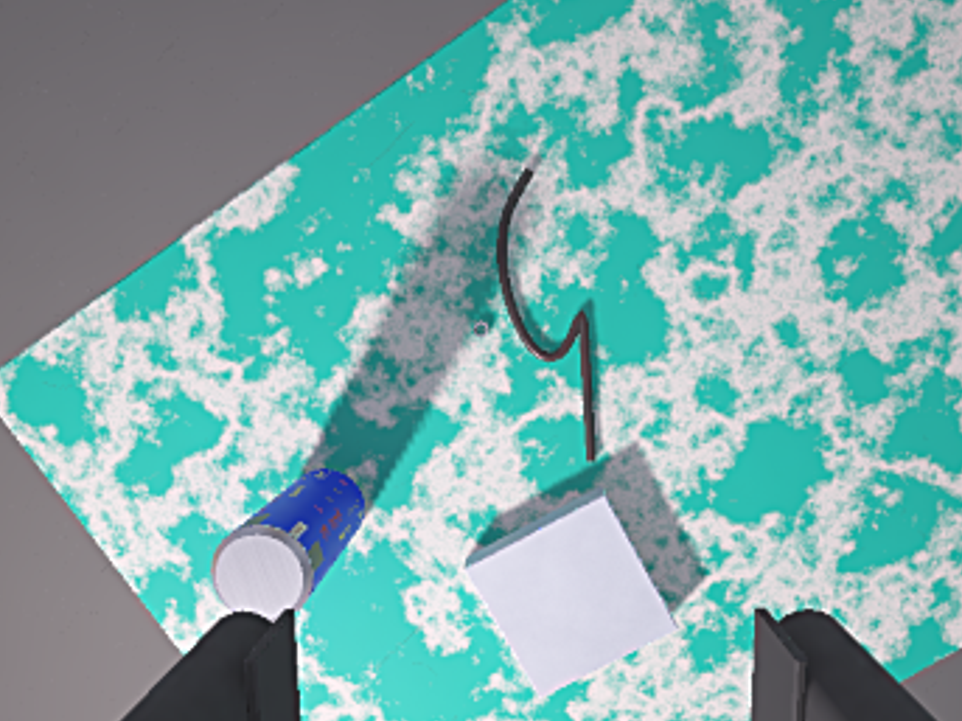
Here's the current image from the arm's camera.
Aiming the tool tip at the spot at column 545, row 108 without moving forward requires 1.4 cm right and 17.6 cm up.
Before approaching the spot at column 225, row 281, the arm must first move 19.3 cm left and 7.0 cm up.
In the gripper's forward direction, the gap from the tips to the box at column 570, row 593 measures 37.5 cm.
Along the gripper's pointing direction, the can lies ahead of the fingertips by 26.5 cm.
